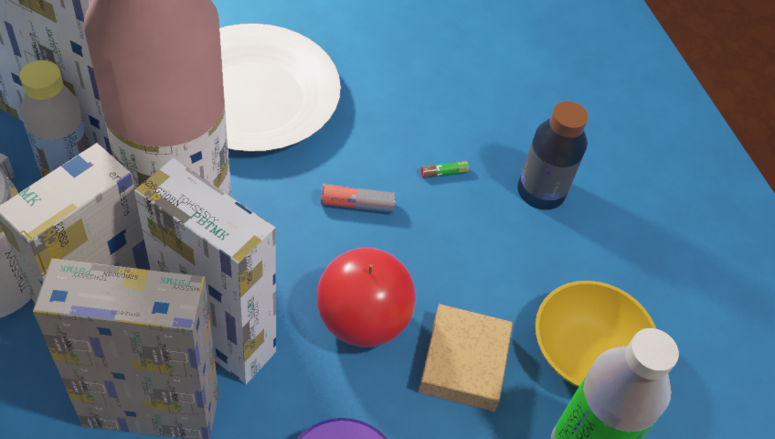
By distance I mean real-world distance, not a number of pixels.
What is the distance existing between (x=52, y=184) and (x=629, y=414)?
409mm

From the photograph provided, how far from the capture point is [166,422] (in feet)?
2.189

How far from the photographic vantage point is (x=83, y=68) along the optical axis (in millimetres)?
724

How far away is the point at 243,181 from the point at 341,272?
0.174 meters

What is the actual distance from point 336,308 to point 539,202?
9.46 inches

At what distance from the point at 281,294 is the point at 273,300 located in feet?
0.335

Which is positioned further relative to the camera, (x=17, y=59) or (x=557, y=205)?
(x=557, y=205)

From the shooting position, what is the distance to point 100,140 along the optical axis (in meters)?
0.796

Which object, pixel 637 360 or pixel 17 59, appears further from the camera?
pixel 17 59

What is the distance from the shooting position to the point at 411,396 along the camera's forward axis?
72.8 cm

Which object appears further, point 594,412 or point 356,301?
point 356,301

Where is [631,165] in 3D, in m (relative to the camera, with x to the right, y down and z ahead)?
(0.235, -0.053, 0.891)

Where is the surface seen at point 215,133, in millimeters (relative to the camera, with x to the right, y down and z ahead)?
(-126, -63, 675)

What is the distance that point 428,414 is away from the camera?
72.0 cm

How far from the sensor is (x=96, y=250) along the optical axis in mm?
646

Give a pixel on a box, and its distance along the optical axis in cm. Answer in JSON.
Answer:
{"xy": [132, 347], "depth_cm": 57.5}

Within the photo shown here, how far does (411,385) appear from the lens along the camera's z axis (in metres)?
0.734

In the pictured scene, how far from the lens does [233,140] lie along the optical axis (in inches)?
33.17
